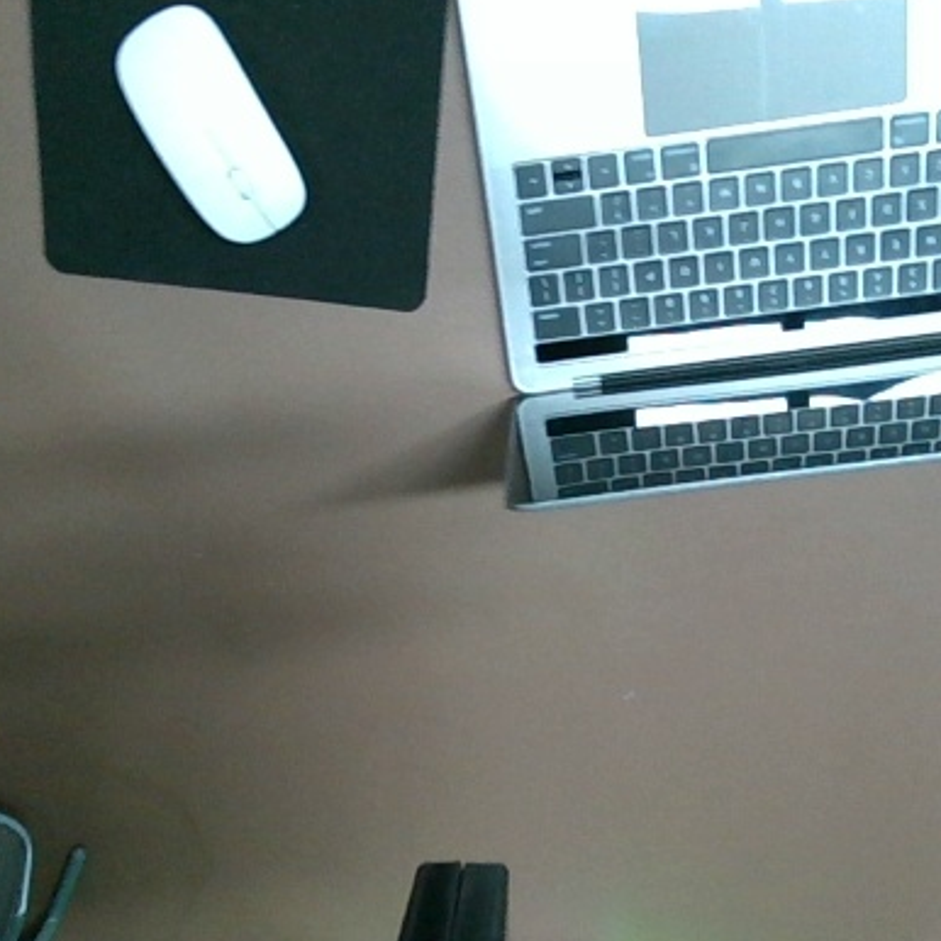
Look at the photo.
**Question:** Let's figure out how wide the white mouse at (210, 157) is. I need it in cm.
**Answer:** 5.9cm

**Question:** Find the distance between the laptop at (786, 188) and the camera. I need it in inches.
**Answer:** 19.2in

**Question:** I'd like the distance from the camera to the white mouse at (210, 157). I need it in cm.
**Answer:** 46.7cm

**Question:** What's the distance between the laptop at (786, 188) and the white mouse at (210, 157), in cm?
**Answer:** 29.3cm

